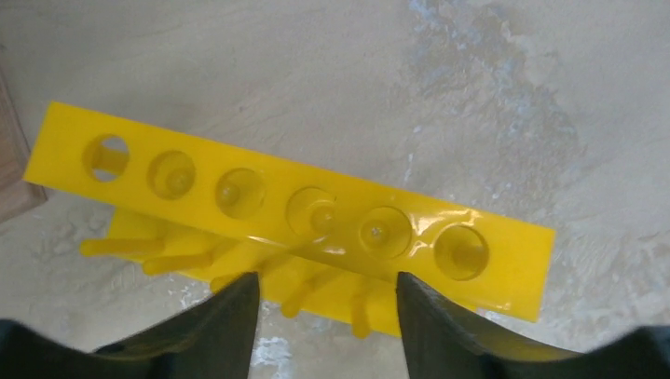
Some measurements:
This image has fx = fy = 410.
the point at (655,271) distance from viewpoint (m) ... 0.246
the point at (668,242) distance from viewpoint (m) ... 0.248
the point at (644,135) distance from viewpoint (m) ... 0.257
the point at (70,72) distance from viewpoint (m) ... 0.282
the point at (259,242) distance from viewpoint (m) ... 0.170
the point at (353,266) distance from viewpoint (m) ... 0.168
